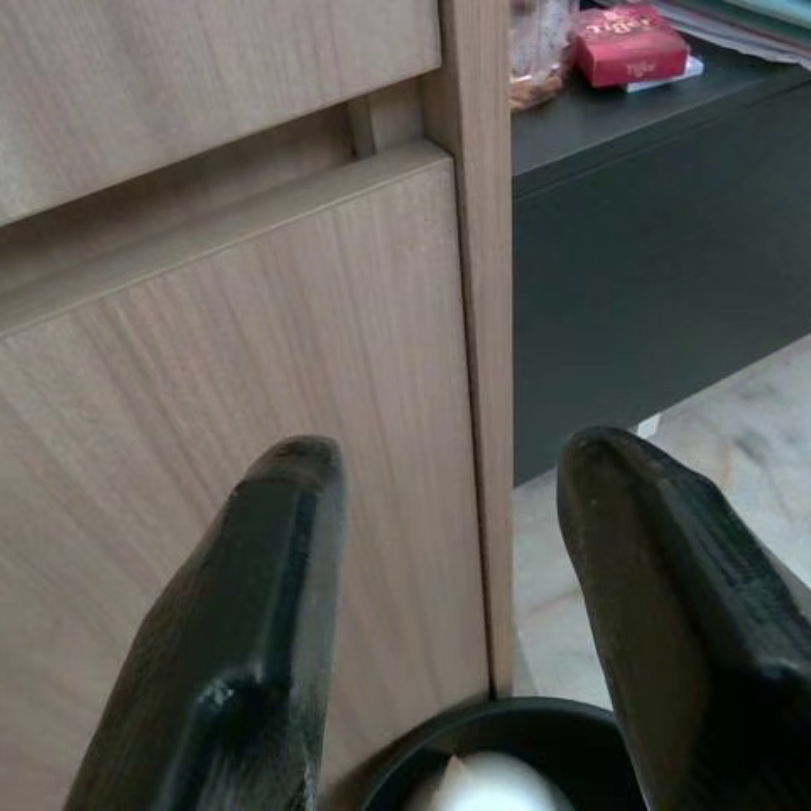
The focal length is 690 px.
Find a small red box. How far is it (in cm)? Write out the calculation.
Pixel: (631, 43)
Edge pixels: (574, 52), (681, 38)
Apparent size = √((681 − 574)² + (52 − 38)²) = 108 px
True size ≈ 7.5 cm
Distance = focal length × true size / apparent size = 690 × 7.5 / 108 = 47.9 cm
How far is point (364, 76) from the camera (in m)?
0.169
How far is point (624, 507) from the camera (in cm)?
7.9
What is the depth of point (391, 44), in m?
0.168
